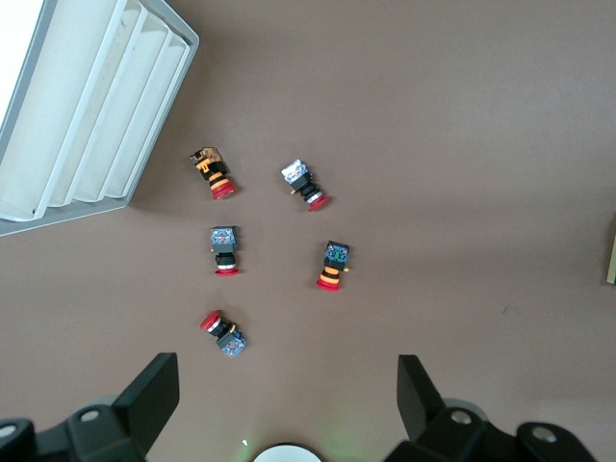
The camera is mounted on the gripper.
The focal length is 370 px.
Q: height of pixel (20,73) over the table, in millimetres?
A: 282
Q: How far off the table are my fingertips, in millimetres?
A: 447
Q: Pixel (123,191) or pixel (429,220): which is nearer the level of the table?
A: pixel (429,220)
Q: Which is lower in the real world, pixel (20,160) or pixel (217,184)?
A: pixel (217,184)
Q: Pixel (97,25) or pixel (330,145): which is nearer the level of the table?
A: pixel (330,145)
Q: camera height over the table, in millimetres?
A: 595
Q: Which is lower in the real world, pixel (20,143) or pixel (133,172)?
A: pixel (133,172)
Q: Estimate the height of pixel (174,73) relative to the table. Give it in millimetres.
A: 18
